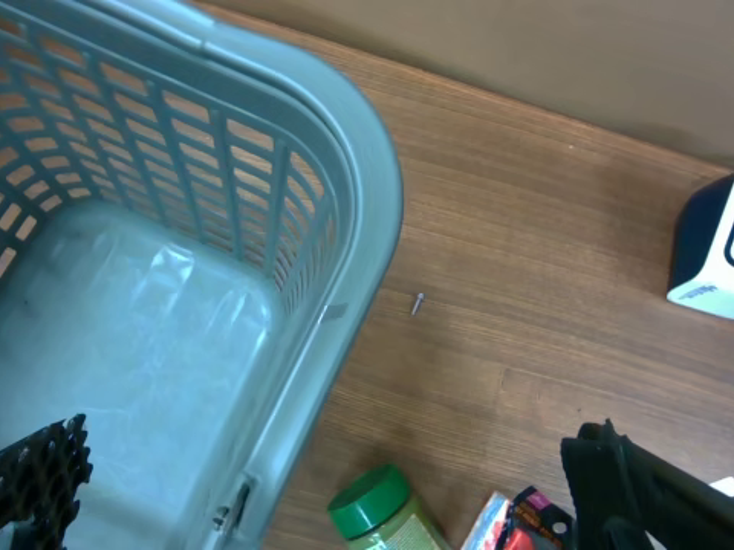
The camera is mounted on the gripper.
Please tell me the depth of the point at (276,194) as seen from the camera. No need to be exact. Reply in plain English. Estimated at 28 centimetres.
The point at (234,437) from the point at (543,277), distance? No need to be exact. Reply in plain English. Just about 33 centimetres.
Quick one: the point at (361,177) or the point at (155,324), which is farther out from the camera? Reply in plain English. It would be the point at (155,324).
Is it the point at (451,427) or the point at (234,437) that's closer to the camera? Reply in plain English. The point at (234,437).
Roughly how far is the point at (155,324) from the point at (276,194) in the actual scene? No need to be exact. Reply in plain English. ~20 centimetres
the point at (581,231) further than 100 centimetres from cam No
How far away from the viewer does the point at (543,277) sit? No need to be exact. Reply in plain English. It's roughly 50 centimetres from the lens.
